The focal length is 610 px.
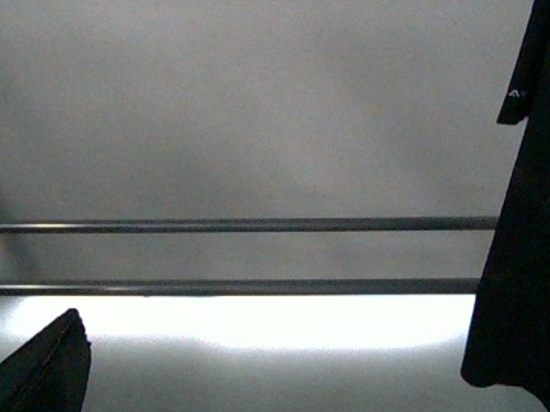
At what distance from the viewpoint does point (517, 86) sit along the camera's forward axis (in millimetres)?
716

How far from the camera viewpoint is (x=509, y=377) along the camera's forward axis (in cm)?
91.9

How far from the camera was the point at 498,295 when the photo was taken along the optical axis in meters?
0.820

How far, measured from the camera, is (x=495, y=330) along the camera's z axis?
2.815 feet

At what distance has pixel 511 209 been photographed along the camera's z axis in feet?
2.508
